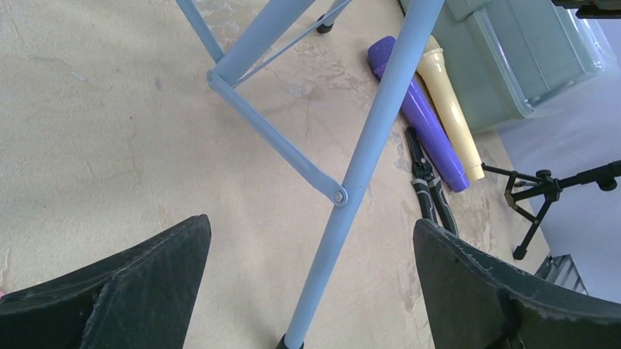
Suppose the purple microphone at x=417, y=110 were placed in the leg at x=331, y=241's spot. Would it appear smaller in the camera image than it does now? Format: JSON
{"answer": "no"}
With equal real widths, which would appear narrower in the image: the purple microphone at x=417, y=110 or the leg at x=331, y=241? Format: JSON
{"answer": "the purple microphone"}
